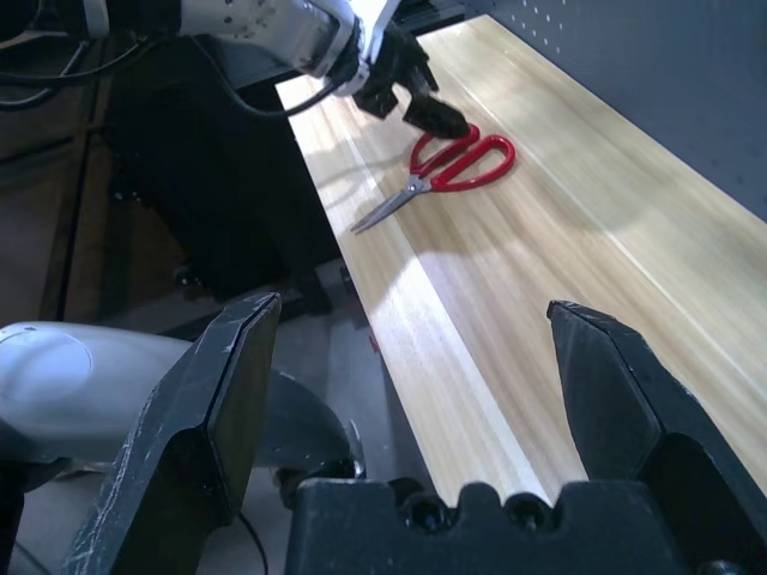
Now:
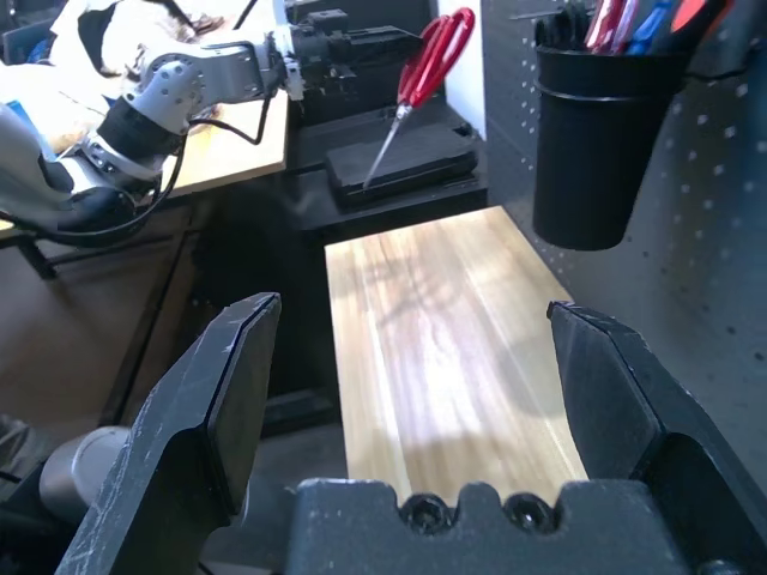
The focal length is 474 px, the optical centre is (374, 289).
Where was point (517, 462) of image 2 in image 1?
[593, 284]
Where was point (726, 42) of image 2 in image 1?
out of view
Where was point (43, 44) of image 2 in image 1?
out of view
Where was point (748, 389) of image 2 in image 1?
out of view
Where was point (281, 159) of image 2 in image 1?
out of view
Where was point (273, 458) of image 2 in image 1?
hidden
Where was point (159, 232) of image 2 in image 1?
[54, 137]
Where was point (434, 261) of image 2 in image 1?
hidden
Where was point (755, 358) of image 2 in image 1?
out of view
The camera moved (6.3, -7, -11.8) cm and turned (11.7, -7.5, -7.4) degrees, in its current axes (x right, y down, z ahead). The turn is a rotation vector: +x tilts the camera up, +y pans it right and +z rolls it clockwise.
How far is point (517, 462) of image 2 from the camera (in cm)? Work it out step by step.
Match in image 1: (593, 284)
Lens distortion: small
Without the rotation = (593, 284) rotated by (-11.7, 7.5, 7.4) degrees = (673, 421)
Shift in x = 673 - 517 = 156 px
Pixels from centre = 673 - 374 = 299 px
Depth = (focal length * move right - pixels from centre * move ahead) / shift = (474 * 6.3 - 299 * (-11.8)) / 156 = (2986.2 - (-3528.2)) / 156 = 6514.4 / 156 = 41.8 cm
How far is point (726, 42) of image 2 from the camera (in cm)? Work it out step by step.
Match in image 1: out of view, so can't triangulate
Depth: about 26.5 cm
